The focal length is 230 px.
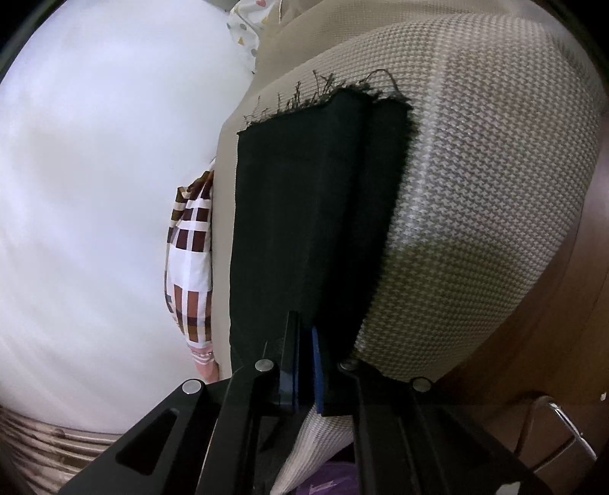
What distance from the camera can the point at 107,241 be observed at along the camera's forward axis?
22.56 inches

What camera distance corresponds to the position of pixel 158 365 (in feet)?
2.723

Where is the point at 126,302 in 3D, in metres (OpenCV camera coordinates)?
(-0.659, 0.161, 0.675)

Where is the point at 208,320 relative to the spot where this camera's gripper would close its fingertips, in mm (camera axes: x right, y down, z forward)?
(-272, 136, 475)

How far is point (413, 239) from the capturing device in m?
0.077

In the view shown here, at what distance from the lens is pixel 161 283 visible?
0.714 meters

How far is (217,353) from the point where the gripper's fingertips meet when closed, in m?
0.554

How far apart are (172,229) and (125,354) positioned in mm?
638

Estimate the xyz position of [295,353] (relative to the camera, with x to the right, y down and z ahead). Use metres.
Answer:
(-0.004, 0.037, 0.087)

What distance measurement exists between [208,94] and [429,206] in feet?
2.419

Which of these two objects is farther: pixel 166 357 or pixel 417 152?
pixel 166 357

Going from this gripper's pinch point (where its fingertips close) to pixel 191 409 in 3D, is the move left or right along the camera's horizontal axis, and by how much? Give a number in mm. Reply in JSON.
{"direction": "left", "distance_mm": 35}

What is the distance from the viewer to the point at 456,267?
7.1cm

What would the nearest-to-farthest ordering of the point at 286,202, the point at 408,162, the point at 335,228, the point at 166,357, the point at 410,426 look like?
the point at 410,426, the point at 408,162, the point at 335,228, the point at 286,202, the point at 166,357

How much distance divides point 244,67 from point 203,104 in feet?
0.571

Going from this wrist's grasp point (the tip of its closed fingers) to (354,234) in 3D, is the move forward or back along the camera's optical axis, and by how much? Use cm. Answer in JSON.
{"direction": "back", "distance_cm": 3.8}

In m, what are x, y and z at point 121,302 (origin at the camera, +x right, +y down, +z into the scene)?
(-0.683, 0.161, 0.665)

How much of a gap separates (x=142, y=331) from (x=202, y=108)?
2.730 ft

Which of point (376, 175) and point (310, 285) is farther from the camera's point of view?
point (310, 285)

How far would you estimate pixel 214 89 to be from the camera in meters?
0.532

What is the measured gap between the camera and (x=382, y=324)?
9.0 cm

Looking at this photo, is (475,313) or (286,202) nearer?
(475,313)

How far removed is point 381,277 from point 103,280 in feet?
2.991

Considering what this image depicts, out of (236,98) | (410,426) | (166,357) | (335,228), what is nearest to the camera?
(410,426)

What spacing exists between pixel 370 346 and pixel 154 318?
2.994 feet

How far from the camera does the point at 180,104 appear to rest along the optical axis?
0.511 metres

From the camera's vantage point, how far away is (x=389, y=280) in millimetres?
86
